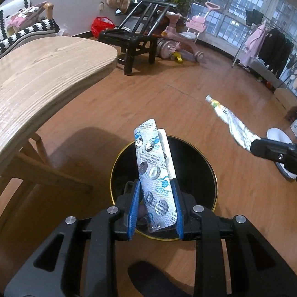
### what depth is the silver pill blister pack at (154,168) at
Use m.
0.133 metres

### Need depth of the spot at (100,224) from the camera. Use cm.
6.5 centimetres

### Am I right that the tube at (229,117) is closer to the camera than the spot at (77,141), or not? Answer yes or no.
yes

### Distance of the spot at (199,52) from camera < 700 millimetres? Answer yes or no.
no

